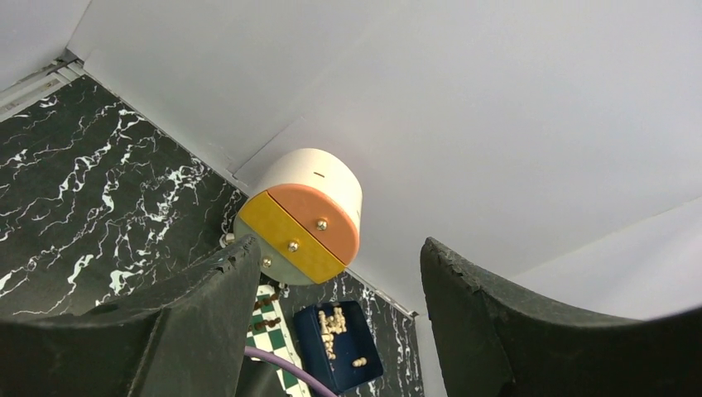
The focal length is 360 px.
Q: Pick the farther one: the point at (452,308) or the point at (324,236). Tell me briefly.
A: That would be the point at (324,236).
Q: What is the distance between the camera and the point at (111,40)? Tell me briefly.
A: 67.9cm.
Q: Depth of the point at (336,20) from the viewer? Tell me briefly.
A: Roughly 65.4cm from the viewpoint.
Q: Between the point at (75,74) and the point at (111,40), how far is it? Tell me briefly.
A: It's about 9.5cm.
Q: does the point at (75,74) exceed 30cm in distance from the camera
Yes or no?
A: yes
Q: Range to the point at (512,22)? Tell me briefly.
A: 64.0cm from the camera.
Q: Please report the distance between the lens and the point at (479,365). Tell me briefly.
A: Roughly 8.4cm.
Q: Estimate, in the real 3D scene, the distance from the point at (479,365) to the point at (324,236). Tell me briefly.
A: Estimated: 59.4cm.
